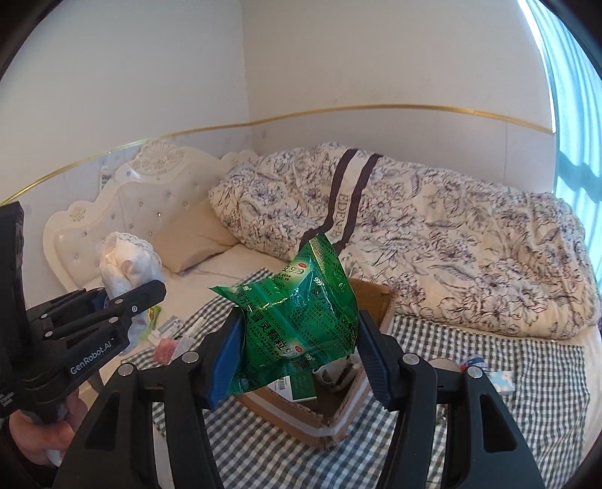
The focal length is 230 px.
pixel x=435, y=239 vs the green foil medicine packet @ x=301, y=312 nearer camera: the green foil medicine packet @ x=301, y=312
pixel x=206, y=298 vs the open cardboard box @ x=323, y=425 nearer camera: the open cardboard box @ x=323, y=425
pixel x=241, y=341 vs pixel x=347, y=104 nearer camera: pixel x=241, y=341
pixel x=307, y=135 vs pixel x=335, y=62 nearer camera: pixel x=335, y=62
pixel x=110, y=337 camera depth: 0.092 m
